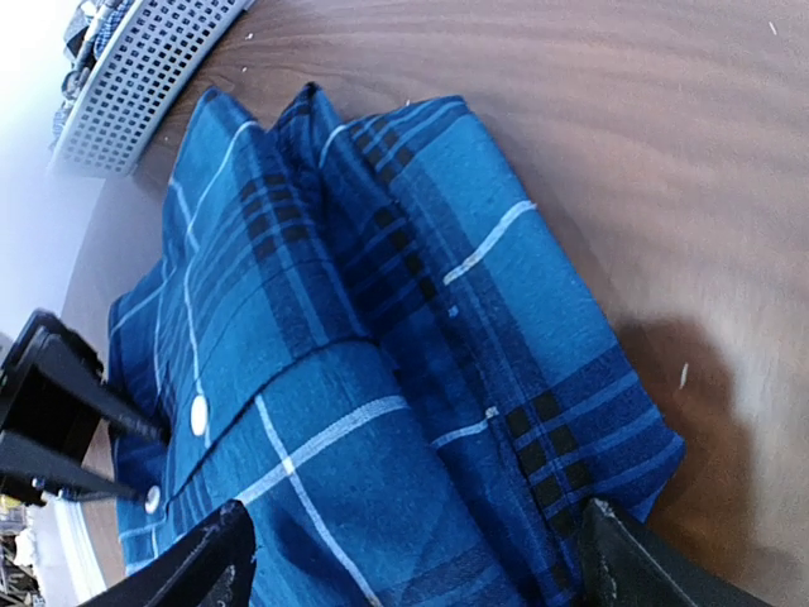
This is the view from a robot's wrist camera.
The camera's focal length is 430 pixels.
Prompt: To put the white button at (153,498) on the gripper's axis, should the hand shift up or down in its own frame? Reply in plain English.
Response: For pointing at the white button at (153,498), the required vertical shift in the gripper frame is down.

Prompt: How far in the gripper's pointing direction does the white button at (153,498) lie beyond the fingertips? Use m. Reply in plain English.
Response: Depth-wise, along the approach, the white button at (153,498) lies in front of the fingers by 0.05 metres.

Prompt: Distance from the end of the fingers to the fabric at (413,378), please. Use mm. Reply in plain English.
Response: The fabric at (413,378) sits 43 millimetres from the gripper's fingertips.

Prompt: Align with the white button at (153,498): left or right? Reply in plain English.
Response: The white button at (153,498) is positioned to the gripper's left.

